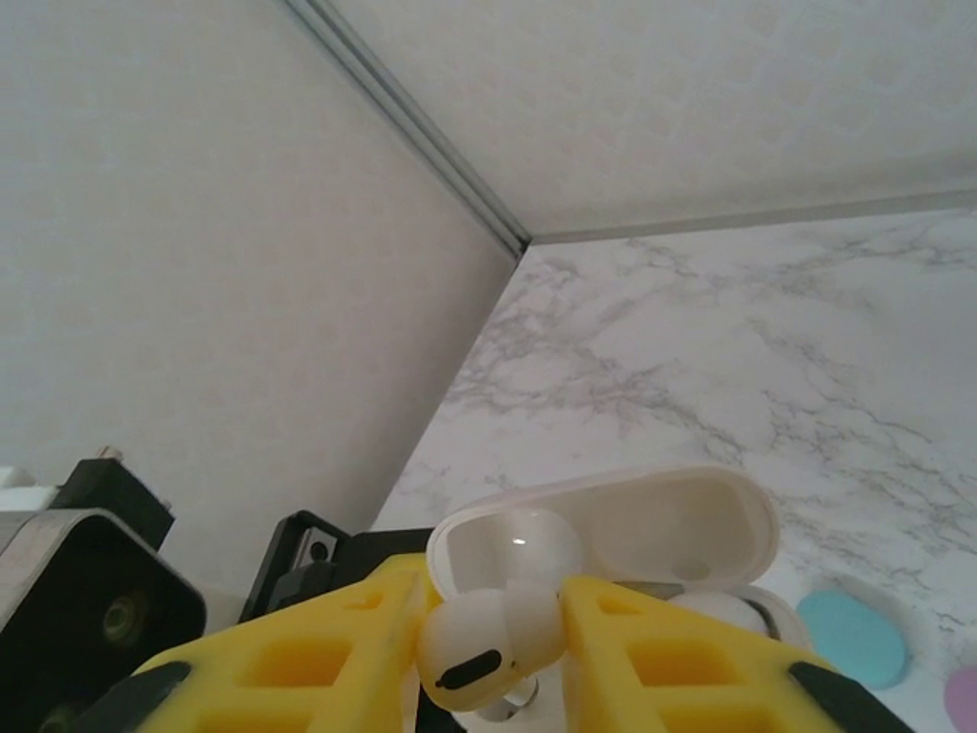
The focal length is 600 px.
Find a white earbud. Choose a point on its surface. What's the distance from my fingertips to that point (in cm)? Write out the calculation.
Where the fingertips would meet: at (497, 593), depth ≈ 9.4 cm
White earbud: at (486, 637), depth ≈ 8.4 cm
Ahead = object depth - fingertip depth = 8.4 - 9.4 = -1.0 cm
Right of the fingertips ≈ -0.2 cm
Down from the fingertips ≈ 0.2 cm
Distance = √(ahead² + right² + down²) = √((-1.0)² + (-0.2)² + 0.2²) = 1.0 cm
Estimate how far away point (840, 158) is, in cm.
52.2
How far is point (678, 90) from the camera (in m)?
0.54
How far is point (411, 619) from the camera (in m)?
0.08
